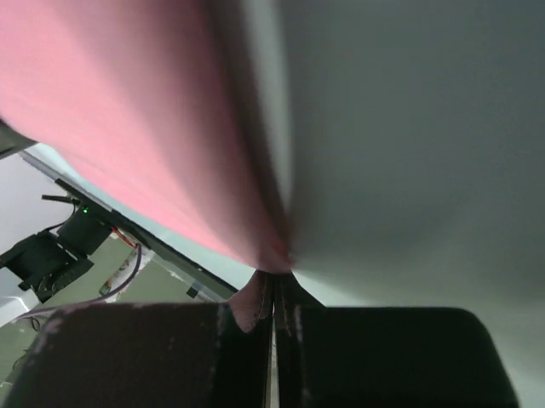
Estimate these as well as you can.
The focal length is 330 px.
**Question:** How far into the scene is pixel (x=72, y=223), counting from the camera? Report lengths in millimeters. Tell me briefly.
**Answer:** Somewhere near 496mm.

**Question:** Camera distance of pixel (x=533, y=38)? Report lengths in millimeters. Tell me briefly.
**Answer:** Somewhere near 48mm.

**Question:** Give me the range from the camera to pixel (x=360, y=185). Report lengths in millimeters. Tell me briefly.
**Answer:** The depth is 116mm.

**Question:** Say how far pixel (x=360, y=185) is from pixel (x=415, y=210). Report lengths in millimeters. Tell me briefly.
**Answer:** Best guess: 20mm.

**Question:** From the camera's point of view, is pixel (x=99, y=291) or pixel (x=507, y=157) farther away? Tell me briefly.
**Answer:** Pixel (x=99, y=291), by depth.

**Question:** From the camera, how far is pixel (x=415, y=210)? Report lengths in millimeters. Tell me briefly.
**Answer:** Roughly 110mm.

**Question:** What's the distance to pixel (x=34, y=296) from the camera position? Report lengths in millimeters. Tell me briefly.
**Answer:** 441mm or so.

**Question:** Pixel (x=72, y=223) and pixel (x=34, y=296): distance? Report lengths in millimeters. Tell me briefly.
**Answer:** About 110mm apart.

